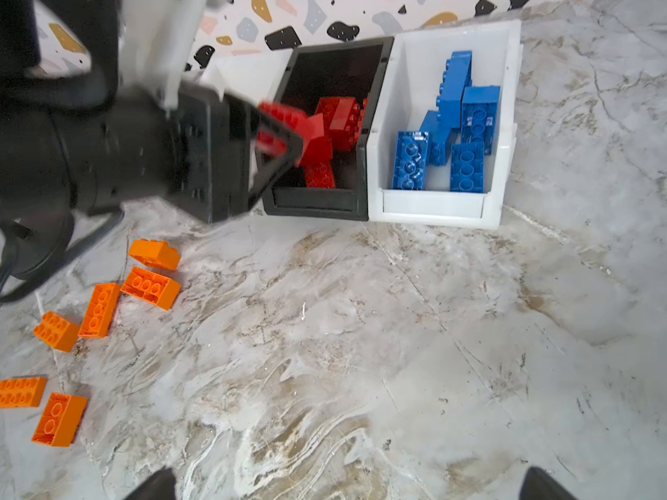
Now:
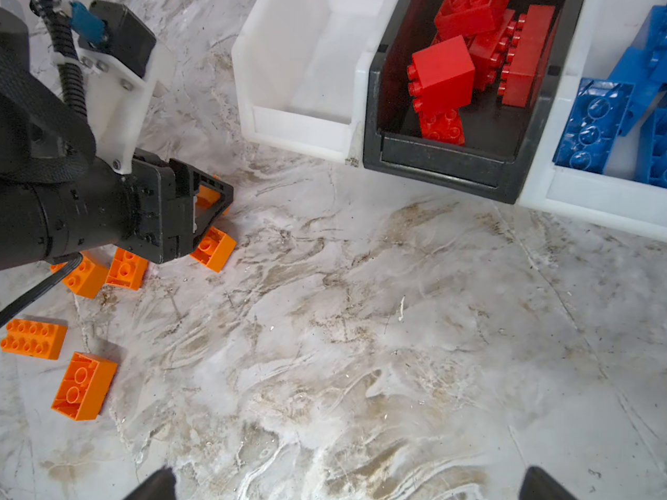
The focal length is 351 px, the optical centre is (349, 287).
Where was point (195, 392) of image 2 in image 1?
[150, 408]
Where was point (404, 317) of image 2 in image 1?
[305, 317]
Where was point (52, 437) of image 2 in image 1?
[32, 471]
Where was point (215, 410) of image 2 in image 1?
[166, 418]
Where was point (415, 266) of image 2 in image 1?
[312, 278]
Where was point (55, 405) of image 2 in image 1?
[34, 438]
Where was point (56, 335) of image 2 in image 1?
[37, 385]
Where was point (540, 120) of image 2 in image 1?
[363, 162]
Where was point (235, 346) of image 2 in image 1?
[181, 365]
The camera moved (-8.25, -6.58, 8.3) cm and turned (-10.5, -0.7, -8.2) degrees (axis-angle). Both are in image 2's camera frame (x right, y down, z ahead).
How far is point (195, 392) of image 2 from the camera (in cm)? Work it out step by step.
In image 1: (150, 408)
Lens distortion: small, but non-square pixels can throw off triangulation
Depth ≈ 30.1 cm
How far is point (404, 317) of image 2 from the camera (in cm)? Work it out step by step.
In image 1: (305, 317)
Lens distortion: small
With the camera's turn undone = (305, 317) rotated by (10.5, 0.7, 8.2) degrees = (310, 246)
Disparity in x = 310 - 404 = -94 px
Pixels from centre = 310 - 349 = -39 px
Depth = (focal length · move right - pixels from centre · move ahead) / disparity = (351 · (-8.25) - (-39) · 8.3) / (-94) = (-2895.75 - (-323.7)) / (-94) = -2572.05 / (-94) = 27.4 cm
